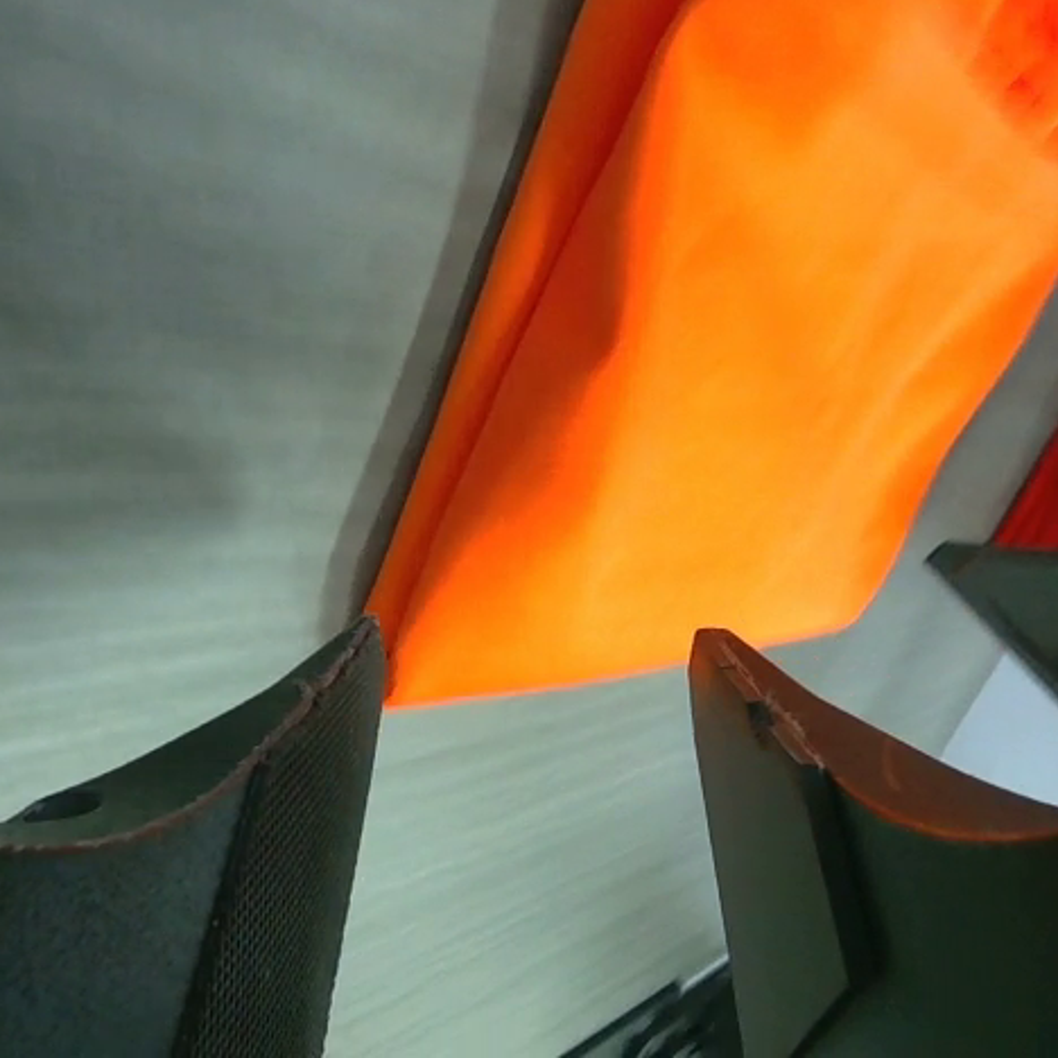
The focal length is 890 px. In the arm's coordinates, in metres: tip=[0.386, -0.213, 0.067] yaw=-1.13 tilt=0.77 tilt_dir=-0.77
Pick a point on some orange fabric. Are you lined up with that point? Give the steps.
Orange fabric: pixel (810, 197)
Spot straight below the gripper: (379, 503)
Error right in the picture ≈ 0.091 m
Error up in the picture ≈ 0.049 m
Picture right, in the arm's axes = (cos(yaw), sin(yaw)) = (cos(-1.13), sin(-1.13)) = (0.427, -0.904)
Picture up, in the arm's axes = (-sin(yaw), cos(yaw)) = (0.904, 0.427)
Move = error right * picture right + error up * picture up = 0.091 * (0.427, -0.904) + 0.049 * (0.904, 0.427) = (0.083, -0.061) m
New position = tip + move = (0.386, -0.213) + (0.083, -0.061) = (0.469, -0.274) m
Distance to move = sqrt(0.083^2 + (-0.061)^2) = 0.103 m
Lined up (within 0.02 m)? 0.103 >= 0.02, so no
